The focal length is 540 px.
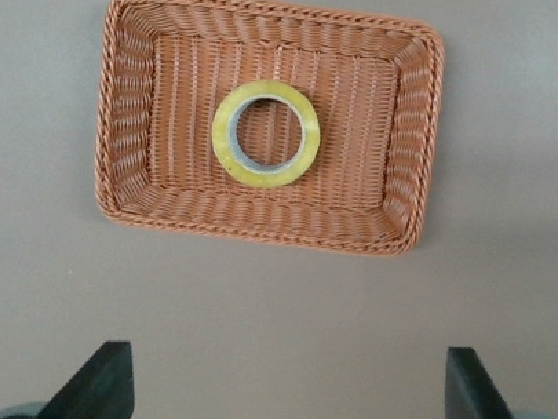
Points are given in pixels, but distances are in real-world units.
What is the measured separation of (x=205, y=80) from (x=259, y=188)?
139 millimetres

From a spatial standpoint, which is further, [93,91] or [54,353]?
[54,353]

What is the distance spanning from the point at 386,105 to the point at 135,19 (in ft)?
0.929

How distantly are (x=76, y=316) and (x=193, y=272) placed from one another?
15.3cm

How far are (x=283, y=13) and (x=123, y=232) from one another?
0.314 meters

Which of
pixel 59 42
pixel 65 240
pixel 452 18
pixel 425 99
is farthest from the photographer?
pixel 65 240

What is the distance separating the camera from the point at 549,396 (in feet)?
2.114

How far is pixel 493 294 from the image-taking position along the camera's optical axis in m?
0.626

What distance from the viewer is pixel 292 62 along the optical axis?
58.7cm

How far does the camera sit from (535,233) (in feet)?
1.995

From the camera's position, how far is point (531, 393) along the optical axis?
0.645 meters

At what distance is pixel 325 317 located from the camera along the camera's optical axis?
647mm

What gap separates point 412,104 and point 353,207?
0.137m

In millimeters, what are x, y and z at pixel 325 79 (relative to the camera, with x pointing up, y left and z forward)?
(146, -53, 587)

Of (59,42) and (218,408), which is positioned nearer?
(59,42)

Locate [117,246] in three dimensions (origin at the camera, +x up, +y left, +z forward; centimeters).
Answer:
(-4.2, 18.8, 65.0)

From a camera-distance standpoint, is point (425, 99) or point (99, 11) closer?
point (425, 99)

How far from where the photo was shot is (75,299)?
666 millimetres

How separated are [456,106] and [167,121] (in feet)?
1.079

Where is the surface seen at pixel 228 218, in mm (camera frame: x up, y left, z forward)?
(-9, 55, 592)

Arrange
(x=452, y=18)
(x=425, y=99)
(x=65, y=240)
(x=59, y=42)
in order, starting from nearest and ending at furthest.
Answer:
1. (x=425, y=99)
2. (x=452, y=18)
3. (x=59, y=42)
4. (x=65, y=240)

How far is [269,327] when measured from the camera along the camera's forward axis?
0.654m

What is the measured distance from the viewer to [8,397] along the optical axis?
69.6cm
